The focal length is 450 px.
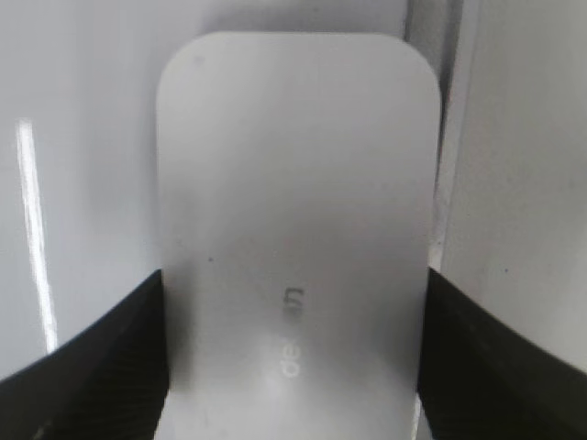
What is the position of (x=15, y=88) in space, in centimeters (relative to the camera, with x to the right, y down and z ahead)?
(-8.6, -3.5, 13.9)

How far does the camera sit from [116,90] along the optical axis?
0.449 ft

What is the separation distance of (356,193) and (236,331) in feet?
0.136

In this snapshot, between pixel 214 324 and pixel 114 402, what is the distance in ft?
0.098

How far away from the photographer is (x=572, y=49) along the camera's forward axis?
0.129 metres

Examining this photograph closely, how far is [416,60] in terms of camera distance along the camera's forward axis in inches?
3.64

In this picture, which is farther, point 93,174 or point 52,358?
point 93,174

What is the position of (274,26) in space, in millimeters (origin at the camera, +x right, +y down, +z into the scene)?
(-6, -50, 128)

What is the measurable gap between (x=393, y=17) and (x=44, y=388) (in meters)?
0.117

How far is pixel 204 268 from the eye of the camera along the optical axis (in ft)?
0.327

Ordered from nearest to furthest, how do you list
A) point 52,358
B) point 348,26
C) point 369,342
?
1. point 52,358
2. point 369,342
3. point 348,26

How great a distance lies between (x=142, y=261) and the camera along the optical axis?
0.150 metres

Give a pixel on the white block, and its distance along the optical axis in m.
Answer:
(295, 238), 0.097 m

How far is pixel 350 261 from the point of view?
9.8cm

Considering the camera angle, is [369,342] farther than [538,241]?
No

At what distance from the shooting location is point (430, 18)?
125 mm

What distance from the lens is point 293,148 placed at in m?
0.094

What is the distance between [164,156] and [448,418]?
8.1 centimetres
